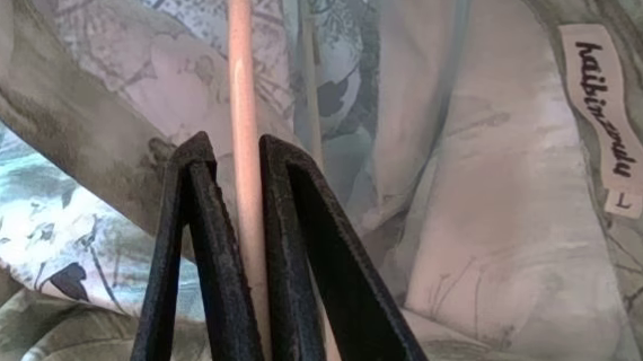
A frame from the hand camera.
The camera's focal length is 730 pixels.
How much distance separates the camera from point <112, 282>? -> Around 26.8 cm.
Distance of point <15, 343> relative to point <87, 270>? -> About 5.4 cm apart.
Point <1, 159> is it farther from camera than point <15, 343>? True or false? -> True
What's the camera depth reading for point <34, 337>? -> Approximately 29.4 cm.
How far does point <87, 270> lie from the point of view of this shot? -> Somewhere near 27.5 cm.
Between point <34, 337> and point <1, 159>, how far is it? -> My estimate is 11.1 cm.
